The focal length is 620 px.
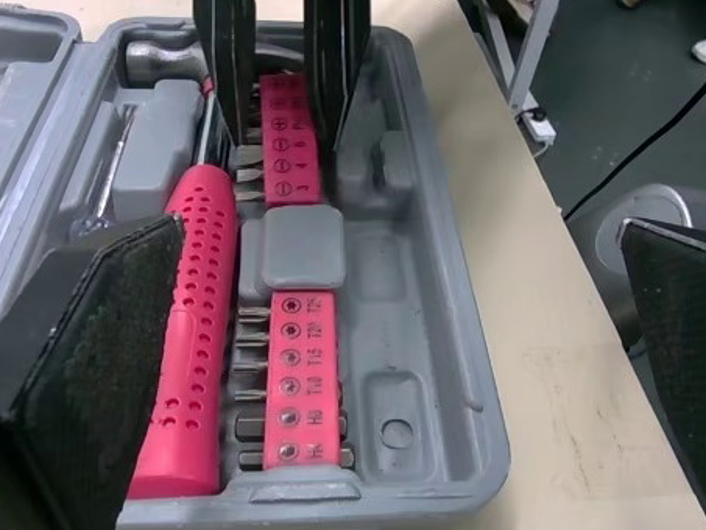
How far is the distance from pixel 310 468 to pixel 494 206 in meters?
0.140

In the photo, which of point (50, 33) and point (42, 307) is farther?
point (50, 33)

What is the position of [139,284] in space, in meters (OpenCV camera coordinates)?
(-0.028, 0.003, 0.081)

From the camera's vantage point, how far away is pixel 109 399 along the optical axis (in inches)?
2.79

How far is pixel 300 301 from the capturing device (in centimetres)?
15.7

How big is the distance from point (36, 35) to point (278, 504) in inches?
7.37

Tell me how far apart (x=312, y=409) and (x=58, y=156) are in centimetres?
10.8

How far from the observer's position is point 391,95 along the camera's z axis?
8.33 inches

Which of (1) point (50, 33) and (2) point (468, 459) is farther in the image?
(1) point (50, 33)

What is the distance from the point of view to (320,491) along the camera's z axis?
12.3 centimetres

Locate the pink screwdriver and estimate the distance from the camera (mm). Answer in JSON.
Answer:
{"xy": [183, 331], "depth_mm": 144}

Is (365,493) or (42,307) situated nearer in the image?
(42,307)

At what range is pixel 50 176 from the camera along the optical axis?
0.572 ft

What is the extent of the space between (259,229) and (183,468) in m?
0.073

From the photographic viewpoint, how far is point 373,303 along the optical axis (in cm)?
17.5

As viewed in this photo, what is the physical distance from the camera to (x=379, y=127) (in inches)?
8.25

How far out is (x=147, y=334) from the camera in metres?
0.084

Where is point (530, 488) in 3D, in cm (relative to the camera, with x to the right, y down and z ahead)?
(4.6, 5.8, 15.6)
